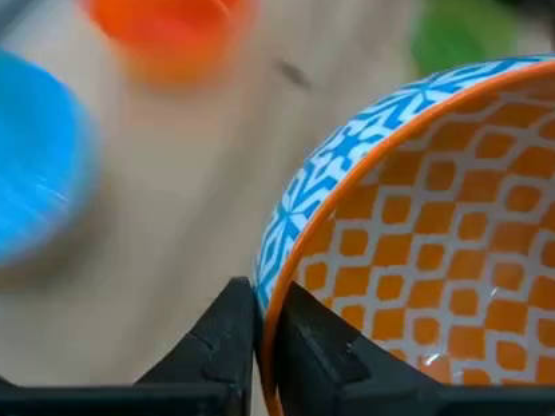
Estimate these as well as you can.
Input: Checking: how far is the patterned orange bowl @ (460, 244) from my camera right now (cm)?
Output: Around 14.8 cm.
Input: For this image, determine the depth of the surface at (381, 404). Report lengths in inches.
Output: Around 1.8 in.
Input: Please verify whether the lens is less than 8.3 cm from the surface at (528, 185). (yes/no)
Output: No.
